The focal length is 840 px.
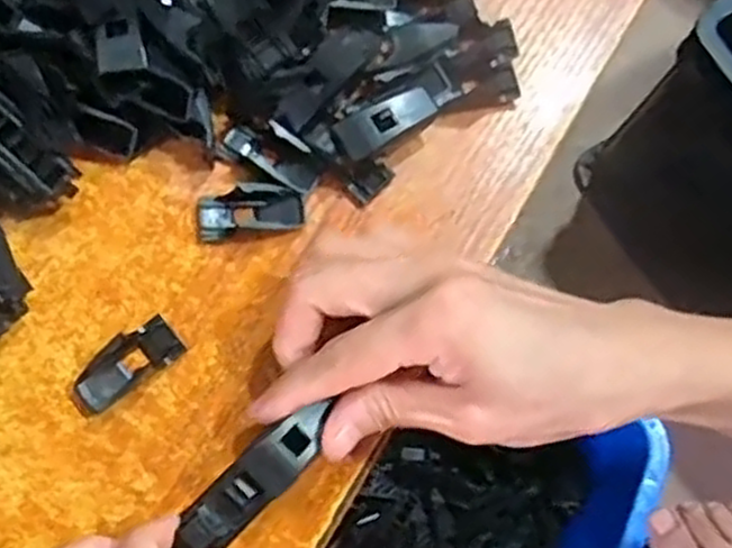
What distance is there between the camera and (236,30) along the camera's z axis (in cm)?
32.5

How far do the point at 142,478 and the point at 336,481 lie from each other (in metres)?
0.071

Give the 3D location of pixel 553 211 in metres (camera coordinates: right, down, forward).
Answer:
(0.215, -0.072, 0.984)

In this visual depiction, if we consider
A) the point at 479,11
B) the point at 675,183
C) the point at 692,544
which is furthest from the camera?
the point at 675,183

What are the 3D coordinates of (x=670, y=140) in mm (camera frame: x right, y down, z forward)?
(287, -126, 819)

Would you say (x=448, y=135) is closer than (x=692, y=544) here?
Yes

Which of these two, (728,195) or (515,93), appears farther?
(728,195)

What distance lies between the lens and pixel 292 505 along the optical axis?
0.989 ft

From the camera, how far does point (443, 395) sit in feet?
0.919

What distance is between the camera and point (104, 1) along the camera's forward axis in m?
0.307

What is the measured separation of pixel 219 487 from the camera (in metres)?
0.304

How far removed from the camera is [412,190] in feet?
1.120

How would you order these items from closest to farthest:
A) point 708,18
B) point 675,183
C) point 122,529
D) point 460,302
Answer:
1. point 460,302
2. point 122,529
3. point 708,18
4. point 675,183

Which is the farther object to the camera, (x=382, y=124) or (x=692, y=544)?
(x=692, y=544)

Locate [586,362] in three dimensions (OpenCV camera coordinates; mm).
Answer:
(71, 28, 276)

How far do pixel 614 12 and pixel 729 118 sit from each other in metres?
0.407

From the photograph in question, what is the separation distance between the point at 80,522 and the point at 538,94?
24.7 cm

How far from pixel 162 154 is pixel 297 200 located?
2.33 inches

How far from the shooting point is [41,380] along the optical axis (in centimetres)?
30.7

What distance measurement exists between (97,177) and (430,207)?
0.442 feet

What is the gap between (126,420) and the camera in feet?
1.004

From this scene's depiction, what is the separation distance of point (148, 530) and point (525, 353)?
0.137m

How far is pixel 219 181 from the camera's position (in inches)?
13.17
